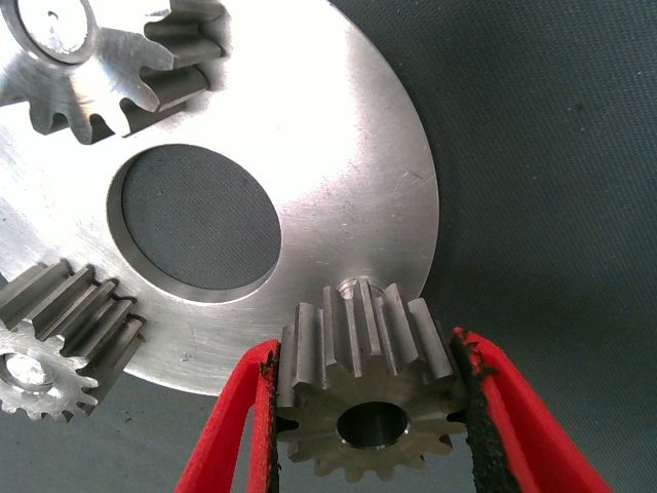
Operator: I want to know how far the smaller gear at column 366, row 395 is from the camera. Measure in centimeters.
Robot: 8.0 cm
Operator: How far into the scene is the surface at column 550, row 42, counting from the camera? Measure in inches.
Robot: 3.7 in
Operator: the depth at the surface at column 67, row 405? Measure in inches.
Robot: 4.4 in
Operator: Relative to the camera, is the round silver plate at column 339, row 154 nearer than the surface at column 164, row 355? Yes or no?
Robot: yes
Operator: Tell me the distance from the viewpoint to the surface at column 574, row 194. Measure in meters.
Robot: 0.110 m
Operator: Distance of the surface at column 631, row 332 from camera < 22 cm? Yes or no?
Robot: yes
